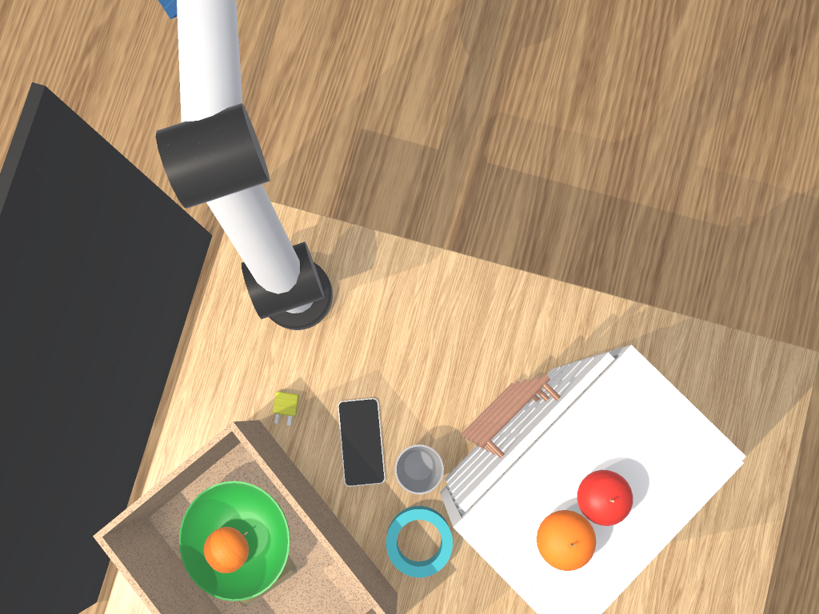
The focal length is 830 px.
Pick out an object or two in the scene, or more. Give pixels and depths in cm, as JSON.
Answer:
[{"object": "phone", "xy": [361, 442], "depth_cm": 144.2}]

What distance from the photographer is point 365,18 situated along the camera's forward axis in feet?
7.521

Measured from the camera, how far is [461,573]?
4.669ft

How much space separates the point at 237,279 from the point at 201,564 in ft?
1.598

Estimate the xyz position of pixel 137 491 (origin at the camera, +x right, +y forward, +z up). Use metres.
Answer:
(-0.696, 2.133, -0.472)

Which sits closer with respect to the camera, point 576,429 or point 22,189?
point 576,429

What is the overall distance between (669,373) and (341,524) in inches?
24.79

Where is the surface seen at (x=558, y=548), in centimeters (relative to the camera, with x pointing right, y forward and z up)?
(16.8, 93.9, -27.2)

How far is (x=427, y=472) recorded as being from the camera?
1440mm

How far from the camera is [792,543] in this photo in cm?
211.9

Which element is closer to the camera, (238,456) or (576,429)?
(576,429)

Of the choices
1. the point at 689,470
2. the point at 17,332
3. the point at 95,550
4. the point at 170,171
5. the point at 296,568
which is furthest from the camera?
the point at 95,550

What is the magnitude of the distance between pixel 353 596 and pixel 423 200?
3.721 ft

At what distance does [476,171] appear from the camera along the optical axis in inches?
88.15

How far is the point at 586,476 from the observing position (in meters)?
0.983

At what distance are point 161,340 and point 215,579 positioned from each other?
2.705ft

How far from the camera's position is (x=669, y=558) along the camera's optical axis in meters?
1.426

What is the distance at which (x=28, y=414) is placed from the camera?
1432 mm
